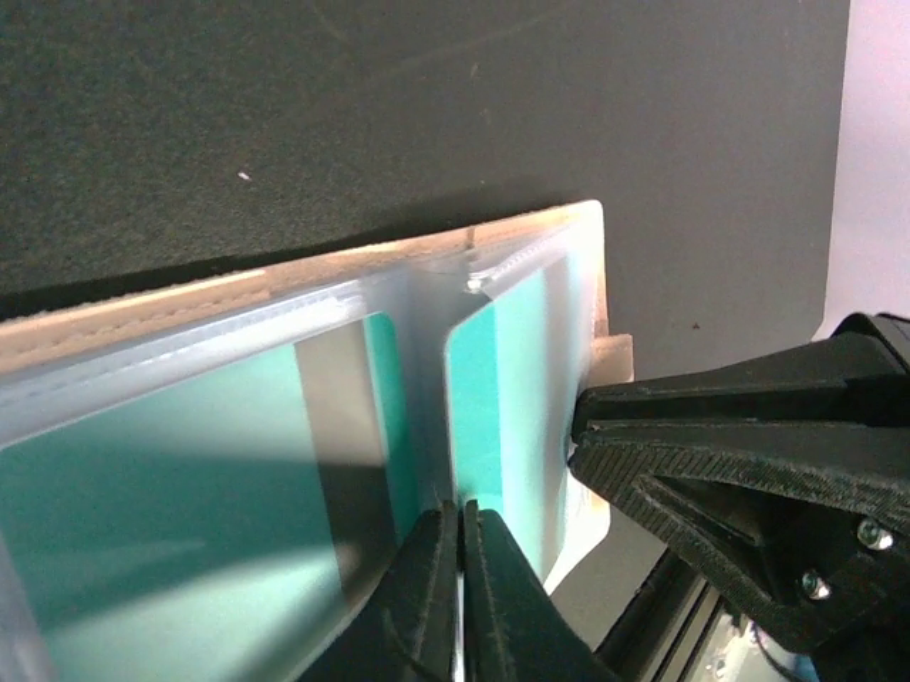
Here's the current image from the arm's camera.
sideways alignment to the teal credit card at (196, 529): Left by 3.3 cm
